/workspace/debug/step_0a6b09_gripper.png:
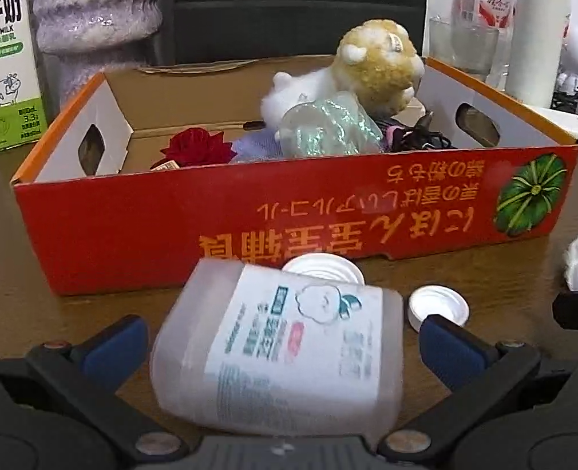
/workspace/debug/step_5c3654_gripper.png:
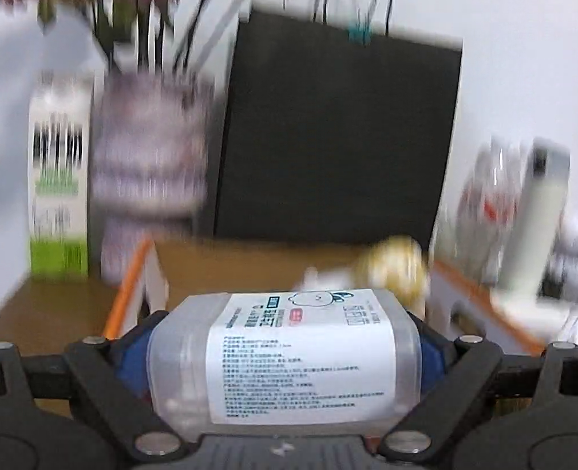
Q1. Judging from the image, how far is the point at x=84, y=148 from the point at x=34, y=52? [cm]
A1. 19.3 cm

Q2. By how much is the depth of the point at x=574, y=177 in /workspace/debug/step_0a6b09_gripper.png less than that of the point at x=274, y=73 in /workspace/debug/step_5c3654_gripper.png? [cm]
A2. 8.2 cm

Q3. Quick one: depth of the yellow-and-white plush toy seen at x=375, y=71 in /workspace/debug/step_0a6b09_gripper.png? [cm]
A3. 26.0 cm

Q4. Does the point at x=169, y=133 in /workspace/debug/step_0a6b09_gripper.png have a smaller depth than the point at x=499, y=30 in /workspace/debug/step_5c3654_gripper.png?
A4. yes

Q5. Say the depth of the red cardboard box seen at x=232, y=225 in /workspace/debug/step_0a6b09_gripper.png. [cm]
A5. 20.3 cm

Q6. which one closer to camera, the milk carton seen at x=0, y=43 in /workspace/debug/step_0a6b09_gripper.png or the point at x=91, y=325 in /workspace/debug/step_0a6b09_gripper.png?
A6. the point at x=91, y=325 in /workspace/debug/step_0a6b09_gripper.png

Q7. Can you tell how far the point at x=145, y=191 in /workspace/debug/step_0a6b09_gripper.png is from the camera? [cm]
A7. 18.3 cm

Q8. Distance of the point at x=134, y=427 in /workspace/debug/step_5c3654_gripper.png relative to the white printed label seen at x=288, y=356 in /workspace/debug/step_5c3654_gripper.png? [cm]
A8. 4.3 cm

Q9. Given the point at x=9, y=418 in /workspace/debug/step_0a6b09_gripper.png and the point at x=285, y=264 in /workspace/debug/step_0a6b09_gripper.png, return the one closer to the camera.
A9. the point at x=9, y=418 in /workspace/debug/step_0a6b09_gripper.png

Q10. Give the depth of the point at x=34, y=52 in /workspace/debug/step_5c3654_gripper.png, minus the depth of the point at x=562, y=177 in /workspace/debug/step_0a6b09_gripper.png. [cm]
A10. 22.9 cm

